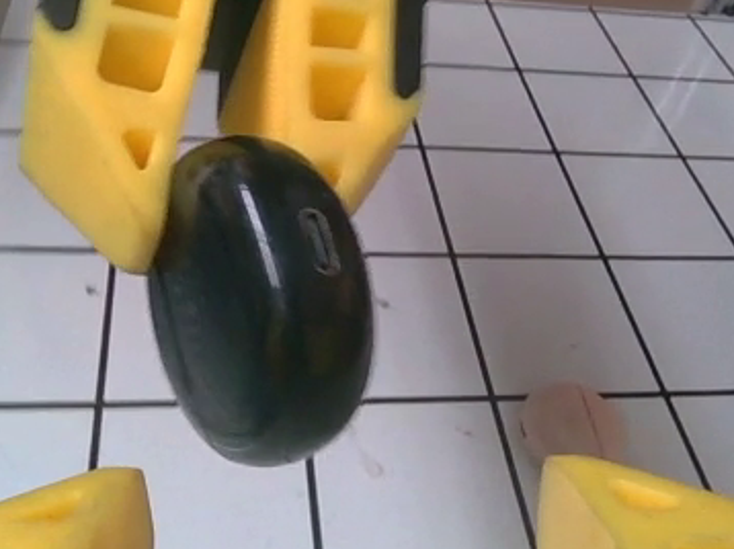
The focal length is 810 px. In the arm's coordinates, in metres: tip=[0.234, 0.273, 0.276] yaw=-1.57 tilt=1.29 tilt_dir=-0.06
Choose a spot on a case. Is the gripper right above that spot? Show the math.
Case: pixel (267, 324)
Going straight down, the gripper lands: below the picture
Gap right in the picture ≈ -0.010 m
Gap up in the picture ≈ 0.021 m
Picture right, in the arm's axes = (cos(yaw), sin(yaw)) = (cos(-1.57), sin(-1.57)) = (0.001, -1.000)
Picture up, in the arm's axes = (-sin(yaw), cos(yaw)) = (1.000, 0.001)
Move = gap right × picture right + gap up × picture up = -0.010 × (0.001, -1.000) + 0.021 × (1.000, 0.001) = (0.021, 0.010) m
New position = tip + move = (0.234, 0.273) + (0.021, 0.010) = (0.255, 0.283) m
Length of the move = √(0.021² + 0.010²) = 0.023 m
Lined up (within 0.02 m)? 0.023 ≥ 0.02, so no
